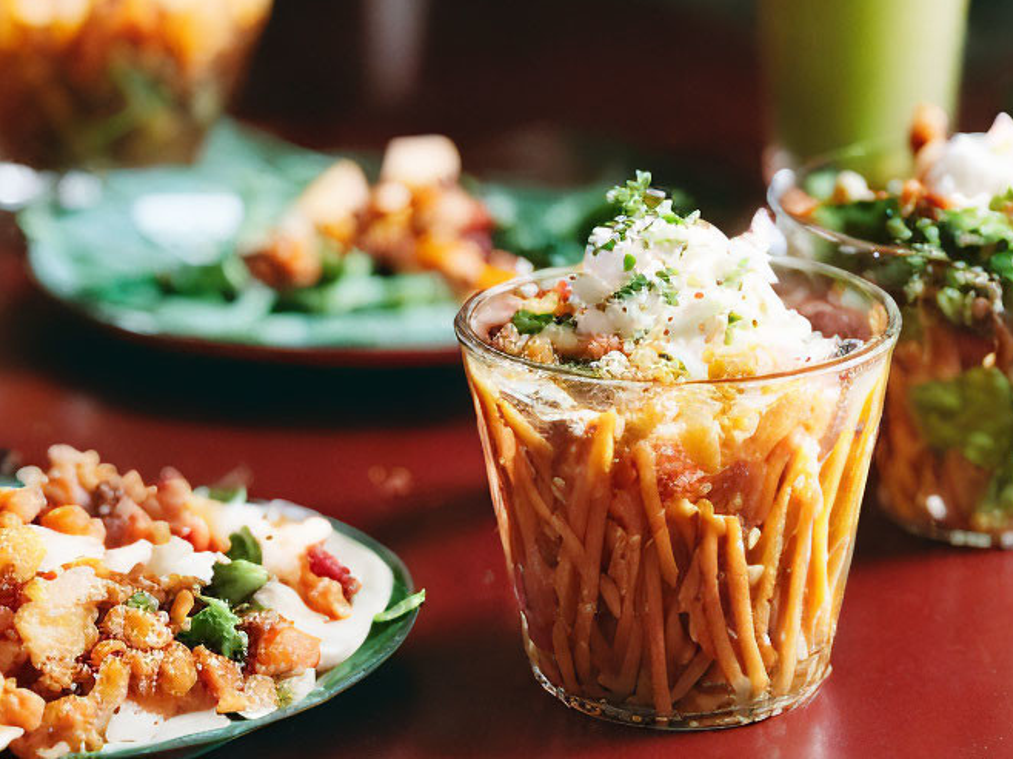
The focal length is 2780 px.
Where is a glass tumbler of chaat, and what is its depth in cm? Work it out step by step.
Location: (678, 467)
Edges: (668, 203), (678, 725)
Size in the image = sqrt((678 - 668)^2 + (725 - 203)^2) = 522 px
True size: about 9.9 cm
Distance from the camera = focal length * true size / size in the image = 2780 * 9.9 / 522 = 52.7 cm
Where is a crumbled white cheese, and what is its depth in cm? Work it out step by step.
Location: (685, 296)
Edges: (581, 265), (833, 339)
Size in the image = sqrt((833 - 581)^2 + (339 - 265)^2) = 263 px
True size: about 5.1 cm
Distance from the camera = focal length * true size / size in the image = 2780 * 5.1 / 263 = 53.9 cm
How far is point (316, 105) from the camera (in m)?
0.927
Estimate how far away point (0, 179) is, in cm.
81.8
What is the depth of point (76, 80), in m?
0.810
